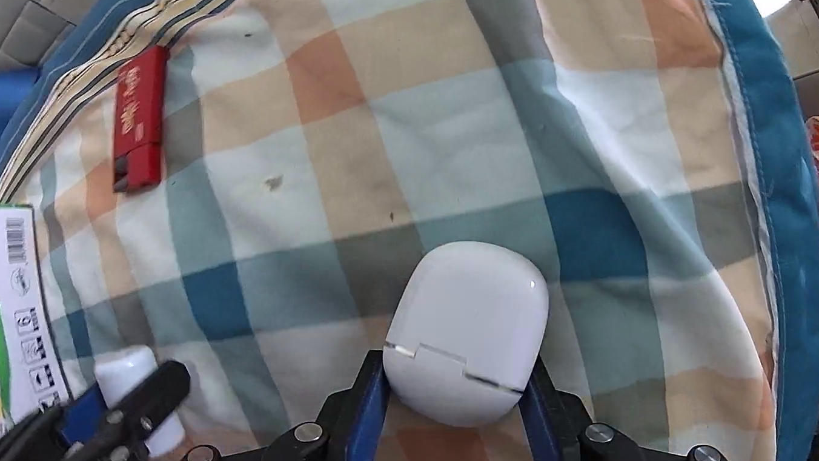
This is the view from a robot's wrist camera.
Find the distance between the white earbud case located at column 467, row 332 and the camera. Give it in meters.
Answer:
around 0.098 meters
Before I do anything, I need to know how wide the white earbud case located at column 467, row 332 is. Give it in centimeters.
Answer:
around 4.1 centimeters
